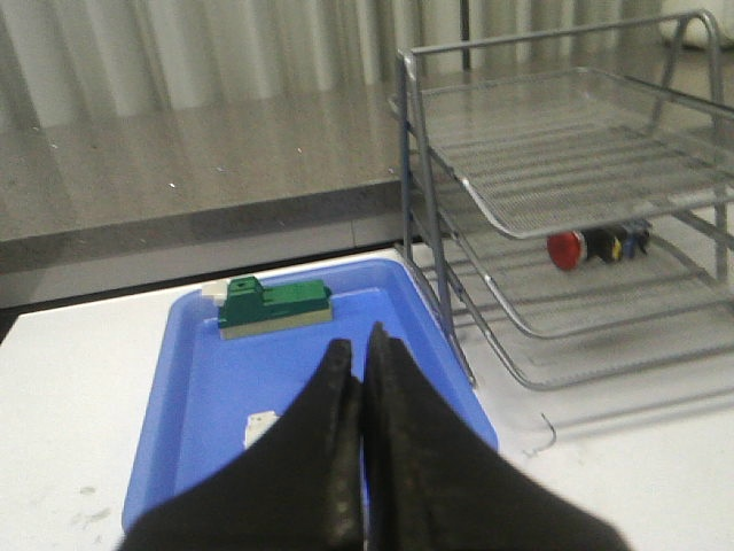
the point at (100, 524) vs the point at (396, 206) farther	The point at (396, 206)
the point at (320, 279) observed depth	24.3 inches
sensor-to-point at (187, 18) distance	45.4 inches
